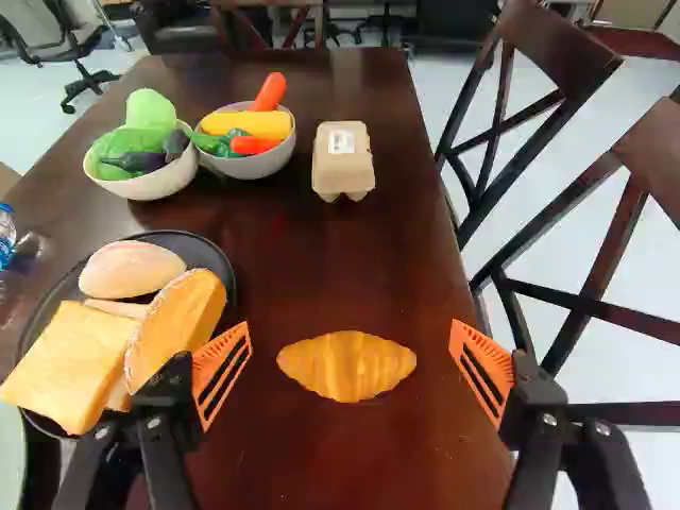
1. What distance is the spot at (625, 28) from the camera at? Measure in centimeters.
293.9 cm.
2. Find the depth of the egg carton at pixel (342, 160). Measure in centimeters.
37.6 cm.
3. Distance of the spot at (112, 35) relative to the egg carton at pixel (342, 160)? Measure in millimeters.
4204 mm.
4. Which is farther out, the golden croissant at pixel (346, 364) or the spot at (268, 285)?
The spot at (268, 285).
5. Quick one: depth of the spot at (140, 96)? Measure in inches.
15.1 in.
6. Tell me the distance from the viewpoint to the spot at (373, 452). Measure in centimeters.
24.6 cm.
